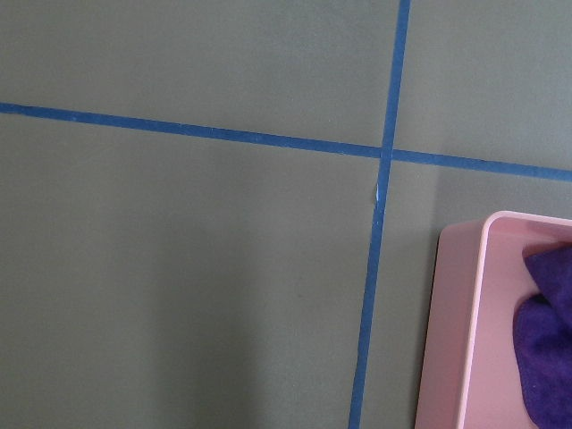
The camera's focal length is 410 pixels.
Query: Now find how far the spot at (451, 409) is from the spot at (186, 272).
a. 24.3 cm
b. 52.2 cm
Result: a.
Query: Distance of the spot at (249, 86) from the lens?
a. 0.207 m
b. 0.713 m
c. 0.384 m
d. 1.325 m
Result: c.
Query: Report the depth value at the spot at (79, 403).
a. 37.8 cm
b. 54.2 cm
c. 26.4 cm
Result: a.
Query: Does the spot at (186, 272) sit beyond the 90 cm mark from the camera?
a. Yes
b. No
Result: b.
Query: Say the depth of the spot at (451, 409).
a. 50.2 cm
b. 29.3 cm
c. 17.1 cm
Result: b.
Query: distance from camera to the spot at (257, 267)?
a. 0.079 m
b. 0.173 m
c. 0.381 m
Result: c.
